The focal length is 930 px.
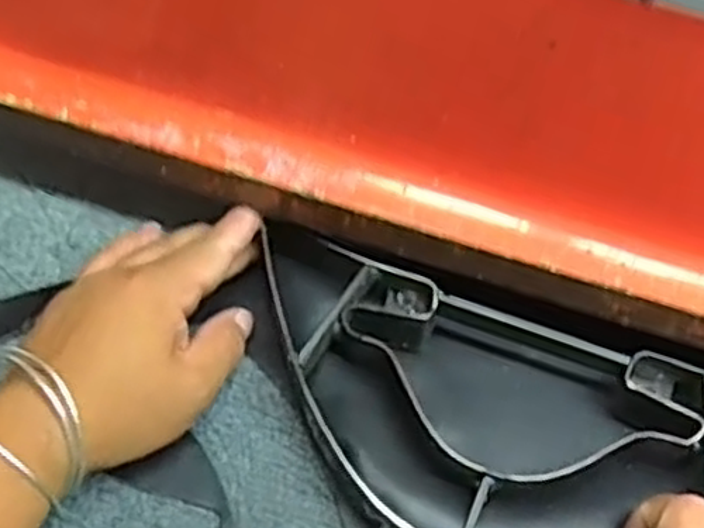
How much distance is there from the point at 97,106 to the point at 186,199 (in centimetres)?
5.7

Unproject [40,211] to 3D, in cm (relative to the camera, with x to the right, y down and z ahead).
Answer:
(-15.8, -2.6, 49.1)

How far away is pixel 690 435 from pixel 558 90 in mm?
159

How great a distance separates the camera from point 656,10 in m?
0.306

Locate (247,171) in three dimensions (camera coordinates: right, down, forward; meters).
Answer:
(-0.046, -0.041, 0.422)

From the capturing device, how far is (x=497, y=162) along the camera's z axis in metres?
0.393

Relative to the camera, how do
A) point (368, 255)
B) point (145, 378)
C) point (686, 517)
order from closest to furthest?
point (686, 517)
point (145, 378)
point (368, 255)

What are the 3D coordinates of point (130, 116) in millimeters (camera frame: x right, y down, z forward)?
(-100, -67, 436)

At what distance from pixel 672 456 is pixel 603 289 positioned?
8.3cm

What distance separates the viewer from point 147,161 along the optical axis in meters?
0.441

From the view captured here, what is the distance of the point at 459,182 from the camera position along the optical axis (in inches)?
16.07

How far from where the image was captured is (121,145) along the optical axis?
44.2cm

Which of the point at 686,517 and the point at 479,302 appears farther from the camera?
the point at 479,302

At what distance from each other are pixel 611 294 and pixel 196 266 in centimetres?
18.2

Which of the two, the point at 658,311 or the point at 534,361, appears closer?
the point at 658,311

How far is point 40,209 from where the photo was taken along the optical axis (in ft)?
1.614

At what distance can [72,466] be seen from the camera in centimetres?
36.5

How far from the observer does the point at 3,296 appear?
462mm

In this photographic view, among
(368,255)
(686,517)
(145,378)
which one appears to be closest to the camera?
(686,517)

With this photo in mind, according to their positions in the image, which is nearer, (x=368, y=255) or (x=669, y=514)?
(x=669, y=514)

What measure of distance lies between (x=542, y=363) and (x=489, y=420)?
42mm

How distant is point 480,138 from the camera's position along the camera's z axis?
388 mm

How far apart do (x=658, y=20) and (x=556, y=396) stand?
18.9cm
